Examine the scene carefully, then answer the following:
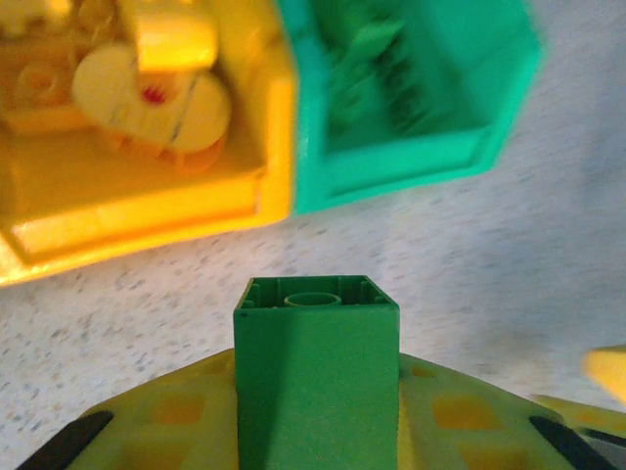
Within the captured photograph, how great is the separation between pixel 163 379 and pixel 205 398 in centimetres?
1.2

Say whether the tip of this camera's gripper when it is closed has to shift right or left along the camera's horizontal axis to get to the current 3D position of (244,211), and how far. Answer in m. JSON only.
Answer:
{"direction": "left", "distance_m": 0.031}

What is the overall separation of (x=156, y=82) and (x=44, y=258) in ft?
0.276

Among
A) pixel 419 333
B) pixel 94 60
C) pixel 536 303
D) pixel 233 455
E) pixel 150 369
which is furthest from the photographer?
pixel 536 303

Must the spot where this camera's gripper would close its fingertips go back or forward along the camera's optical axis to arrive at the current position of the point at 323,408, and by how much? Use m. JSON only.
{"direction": "back", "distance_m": 0.019}

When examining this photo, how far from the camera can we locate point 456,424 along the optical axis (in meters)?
0.070

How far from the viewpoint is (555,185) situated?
26.6 cm

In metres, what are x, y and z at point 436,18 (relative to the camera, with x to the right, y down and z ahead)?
(0.069, -0.120, 0.210)

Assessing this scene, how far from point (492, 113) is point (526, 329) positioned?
139 millimetres

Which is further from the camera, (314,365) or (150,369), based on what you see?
(150,369)

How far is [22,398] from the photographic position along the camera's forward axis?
0.163 metres

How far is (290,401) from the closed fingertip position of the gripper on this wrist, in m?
0.020

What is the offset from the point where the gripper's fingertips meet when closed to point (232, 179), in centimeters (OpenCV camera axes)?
(-3.4, -5.6, 6.1)

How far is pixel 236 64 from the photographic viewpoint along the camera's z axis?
162mm

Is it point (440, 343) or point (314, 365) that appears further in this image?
point (440, 343)

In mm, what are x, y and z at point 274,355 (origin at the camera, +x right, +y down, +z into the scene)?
(-7, 24, 74)

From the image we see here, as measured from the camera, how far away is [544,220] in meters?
0.259

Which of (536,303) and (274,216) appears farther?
(536,303)

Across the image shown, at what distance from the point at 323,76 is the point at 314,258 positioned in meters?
0.101

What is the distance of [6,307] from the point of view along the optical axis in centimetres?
16.6

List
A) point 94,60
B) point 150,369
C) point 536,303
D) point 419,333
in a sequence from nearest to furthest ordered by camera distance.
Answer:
point 94,60, point 150,369, point 419,333, point 536,303

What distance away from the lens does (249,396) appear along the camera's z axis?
0.071 metres

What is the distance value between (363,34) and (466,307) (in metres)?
0.165

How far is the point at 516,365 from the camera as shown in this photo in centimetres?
23.5

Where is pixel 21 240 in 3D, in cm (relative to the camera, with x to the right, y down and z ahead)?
(-10.3, 0.2, 13.3)

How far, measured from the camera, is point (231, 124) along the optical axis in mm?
181

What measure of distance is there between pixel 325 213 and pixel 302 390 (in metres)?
0.147
